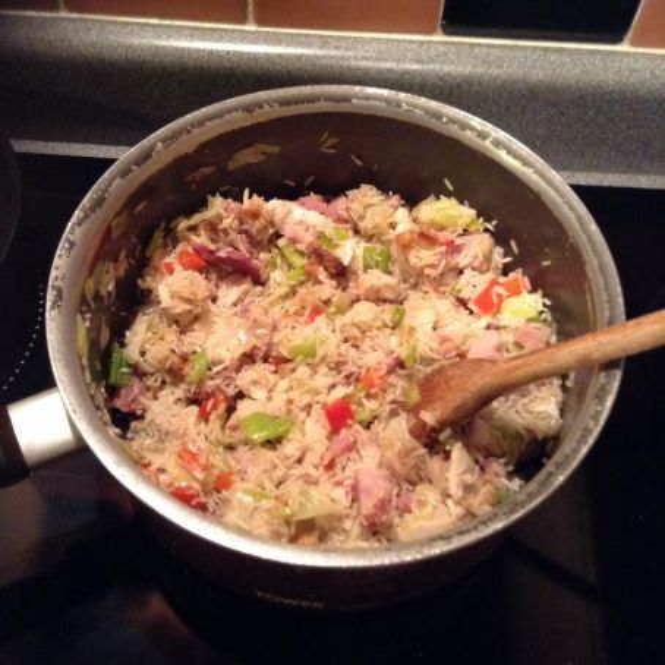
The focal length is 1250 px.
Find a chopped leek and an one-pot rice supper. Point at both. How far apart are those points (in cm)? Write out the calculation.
Chopped leek: at (447, 214), depth: about 50.9 cm
One-pot rice supper: at (327, 366), depth: about 48.0 cm
Difference in the image plane: about 7.8 cm
Depth difference = 50.9 - 48.0 = 2.9 cm
Straight-line distance = sqrt(difference in the image plane^2 + depth difference^2) = sqrt(7.8^2 + 2.9^2) = 8.3 cm
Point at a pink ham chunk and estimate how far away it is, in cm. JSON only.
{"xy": [374, 495], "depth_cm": 43.8}
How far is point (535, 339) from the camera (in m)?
0.487
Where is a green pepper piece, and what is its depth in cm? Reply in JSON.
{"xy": [264, 426], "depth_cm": 46.0}
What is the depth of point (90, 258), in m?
0.451
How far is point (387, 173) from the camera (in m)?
0.516
